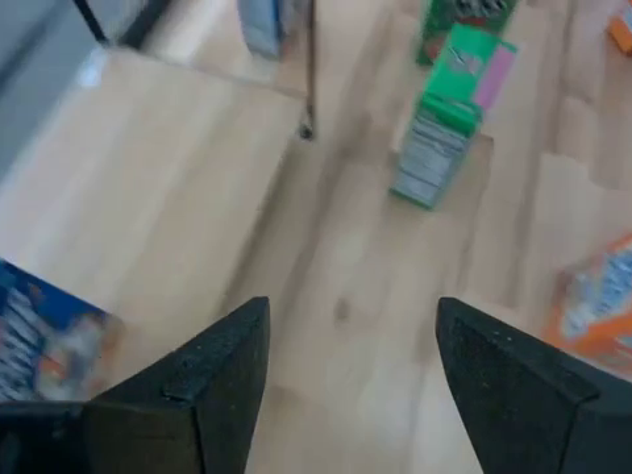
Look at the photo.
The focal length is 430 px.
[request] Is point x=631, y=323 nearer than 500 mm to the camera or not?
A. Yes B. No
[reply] A.
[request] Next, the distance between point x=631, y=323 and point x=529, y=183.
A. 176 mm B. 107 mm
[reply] A.
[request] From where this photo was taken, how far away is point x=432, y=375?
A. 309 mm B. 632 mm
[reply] A.
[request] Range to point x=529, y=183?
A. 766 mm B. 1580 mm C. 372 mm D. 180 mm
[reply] C.
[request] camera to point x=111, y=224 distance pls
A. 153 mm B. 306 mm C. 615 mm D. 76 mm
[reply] B.
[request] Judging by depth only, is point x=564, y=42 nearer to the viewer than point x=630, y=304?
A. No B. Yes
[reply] A.
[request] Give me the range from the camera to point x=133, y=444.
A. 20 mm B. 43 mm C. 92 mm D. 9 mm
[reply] B.
